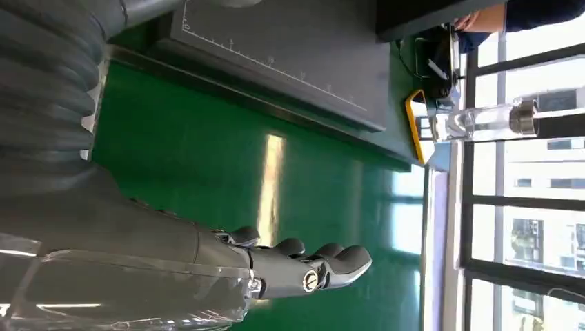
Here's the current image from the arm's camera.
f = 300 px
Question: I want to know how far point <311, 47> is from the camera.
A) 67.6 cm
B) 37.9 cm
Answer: B

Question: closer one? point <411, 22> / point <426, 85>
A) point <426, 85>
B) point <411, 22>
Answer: B

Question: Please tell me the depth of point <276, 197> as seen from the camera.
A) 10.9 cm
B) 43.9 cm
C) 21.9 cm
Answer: B

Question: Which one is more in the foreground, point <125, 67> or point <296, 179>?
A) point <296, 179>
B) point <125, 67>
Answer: B

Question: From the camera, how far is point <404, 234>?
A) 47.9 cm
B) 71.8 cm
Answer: B

